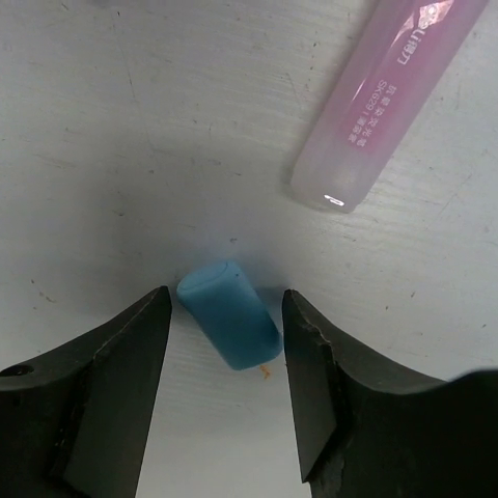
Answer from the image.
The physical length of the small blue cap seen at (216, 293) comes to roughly 0.042 meters.
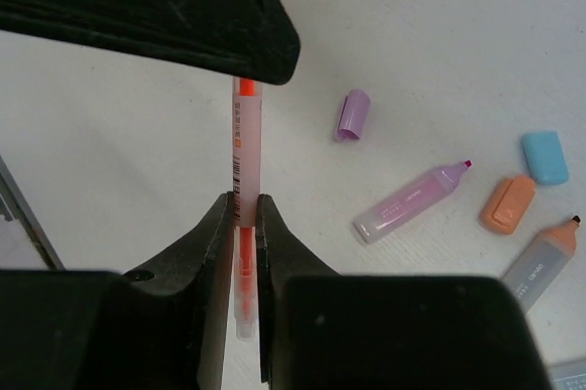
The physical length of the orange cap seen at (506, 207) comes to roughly 0.047 meters.
